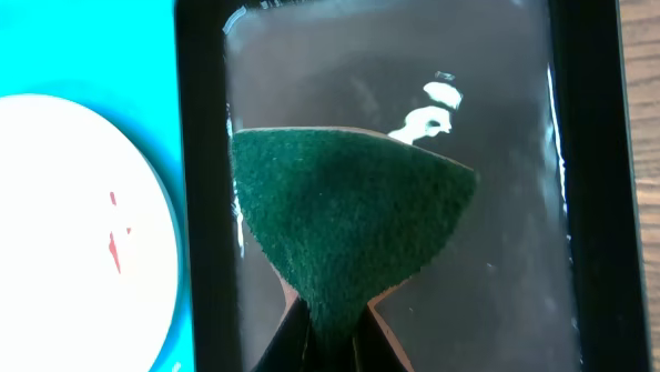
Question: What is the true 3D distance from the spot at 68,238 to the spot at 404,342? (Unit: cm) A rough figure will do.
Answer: about 21 cm

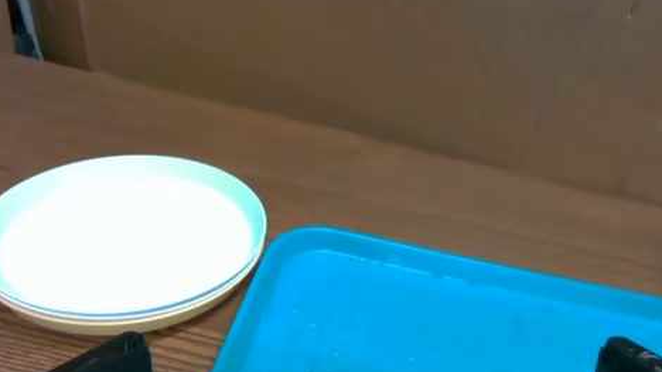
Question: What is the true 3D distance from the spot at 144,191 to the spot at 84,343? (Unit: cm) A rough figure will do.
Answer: about 15 cm

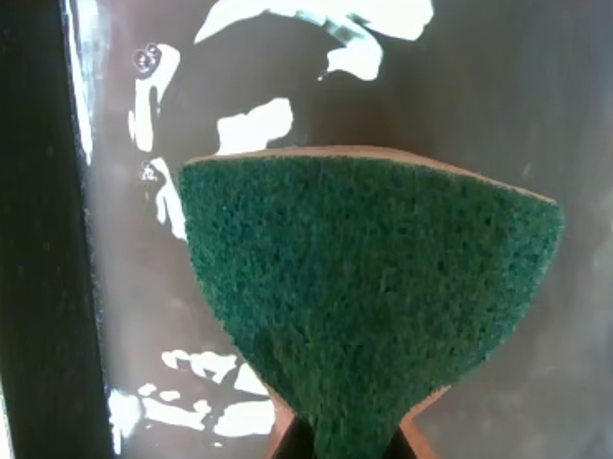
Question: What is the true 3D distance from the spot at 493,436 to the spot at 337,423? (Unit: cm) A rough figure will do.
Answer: about 12 cm

